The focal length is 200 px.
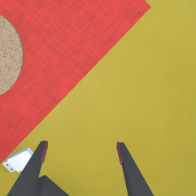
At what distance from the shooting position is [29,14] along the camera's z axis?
153mm

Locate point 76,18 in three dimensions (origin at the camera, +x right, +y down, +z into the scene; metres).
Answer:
(-0.018, -0.069, 0.159)

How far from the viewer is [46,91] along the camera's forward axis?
17.9 cm

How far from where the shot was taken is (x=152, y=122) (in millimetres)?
204

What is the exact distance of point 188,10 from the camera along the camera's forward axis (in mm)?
167

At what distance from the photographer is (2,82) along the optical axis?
16.7 centimetres

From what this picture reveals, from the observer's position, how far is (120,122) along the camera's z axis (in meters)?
0.200

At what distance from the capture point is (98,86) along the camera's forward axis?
18.4 cm

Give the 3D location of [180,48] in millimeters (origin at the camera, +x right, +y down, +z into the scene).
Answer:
(82, -47, 179)

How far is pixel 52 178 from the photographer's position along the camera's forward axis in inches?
8.61
